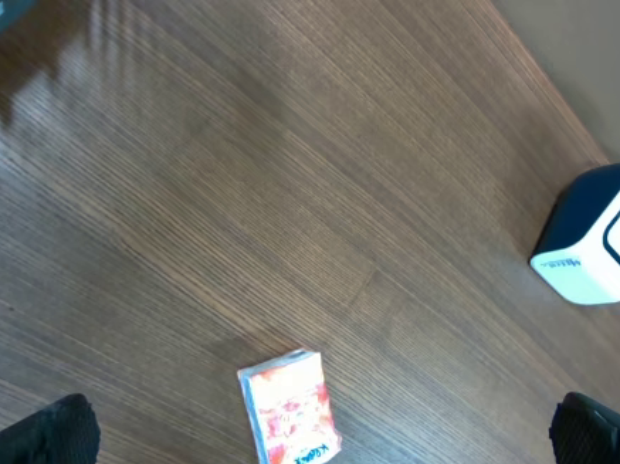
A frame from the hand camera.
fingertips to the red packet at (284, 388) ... 21 centimetres
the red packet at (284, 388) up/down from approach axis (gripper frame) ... down: 13 centimetres
